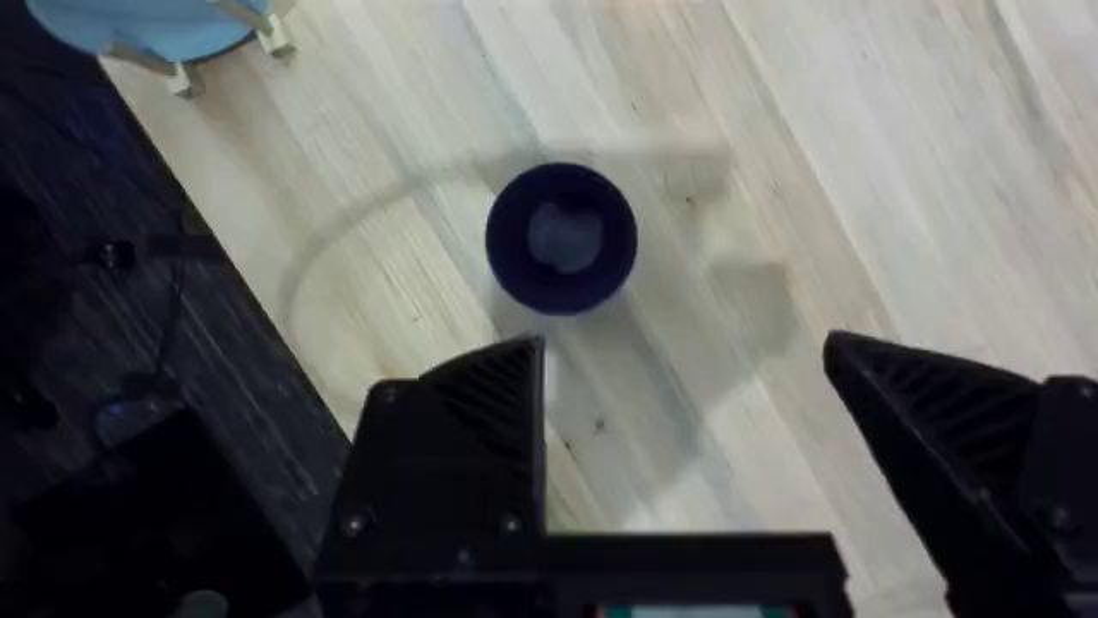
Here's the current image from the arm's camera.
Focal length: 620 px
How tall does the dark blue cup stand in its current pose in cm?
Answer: Its top is 9.0 cm up.
